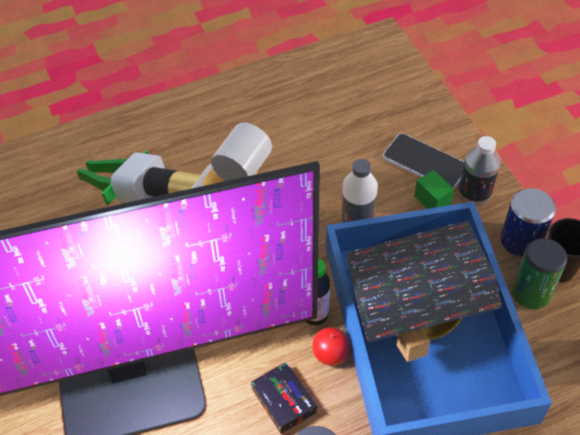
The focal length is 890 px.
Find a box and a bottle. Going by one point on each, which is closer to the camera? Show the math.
Box: pixel (284, 397), depth ≈ 137.1 cm
Bottle: pixel (479, 172), depth ≈ 153.6 cm
Comparison: 137.1 < 153.6
Answer: box
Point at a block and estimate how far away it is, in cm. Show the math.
Location: (413, 344)
Edges: (399, 349), (428, 339)
Span in pixels = sqrt((428 - 399)^2 + (349 - 339)^2) = 31 px
Actual span ≈ 4.9 cm
Depth = focal length * actual span / span in pixels = 890 * 4.9 / 31 = 140.7 cm
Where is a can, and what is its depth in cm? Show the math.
Location: (538, 273)
Edges: (519, 266), (557, 281)
Span in pixels = sqrt((557 - 519)^2 + (281 - 266)^2) = 41 px
Actual span ≈ 6.3 cm
Depth = focal length * actual span / span in pixels = 890 * 6.3 / 41 = 136.8 cm
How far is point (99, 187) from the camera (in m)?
1.46
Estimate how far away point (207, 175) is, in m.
1.33
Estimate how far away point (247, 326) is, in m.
1.36
